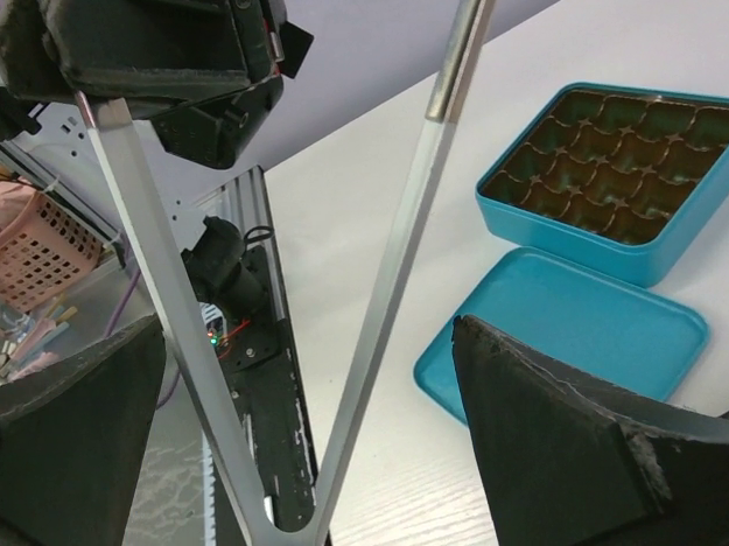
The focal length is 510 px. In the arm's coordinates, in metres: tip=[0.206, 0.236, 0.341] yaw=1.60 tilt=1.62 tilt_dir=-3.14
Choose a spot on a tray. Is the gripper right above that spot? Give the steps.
Tray: pixel (604, 189)
Spot straight below the gripper: below the picture
Gap right in the picture ≈ 0.165 m
Gap up in the picture ≈ 0.284 m
Picture right, in the arm's axes = (cos(yaw), sin(yaw)) = (cos(1.60), sin(1.60)) = (-0.029, 1.000)
Picture up, in the arm's axes = (-sin(yaw), cos(yaw)) = (-1.000, -0.029)
Move = gap right * picture right + gap up * picture up = 0.165 * (-0.029, 1.000) + 0.284 * (-1.000, -0.029) = (-0.289, 0.157) m
Target = tip + move = (0.206, 0.236) + (-0.289, 0.157) = (-0.083, 0.393) m
Distance to move = sqrt((-0.289)^2 + 0.157^2) = 0.329 m
Lined up (within 0.02 m)? 0.329 >= 0.02, so no
